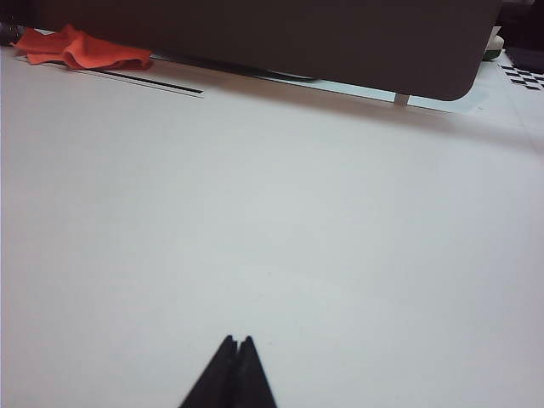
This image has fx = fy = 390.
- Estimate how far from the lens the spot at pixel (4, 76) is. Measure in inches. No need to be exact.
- 25 in.
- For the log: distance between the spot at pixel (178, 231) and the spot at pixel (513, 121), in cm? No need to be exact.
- 60 cm.
